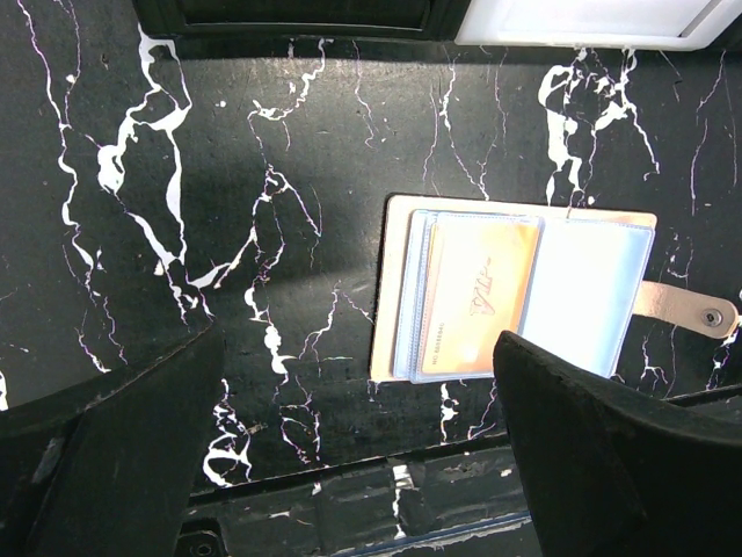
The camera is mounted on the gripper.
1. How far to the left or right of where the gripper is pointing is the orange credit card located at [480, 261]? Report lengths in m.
0.063 meters right to line up with the orange credit card located at [480, 261].
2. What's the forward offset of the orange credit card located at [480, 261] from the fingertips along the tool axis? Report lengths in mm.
Approx. 81 millimeters.
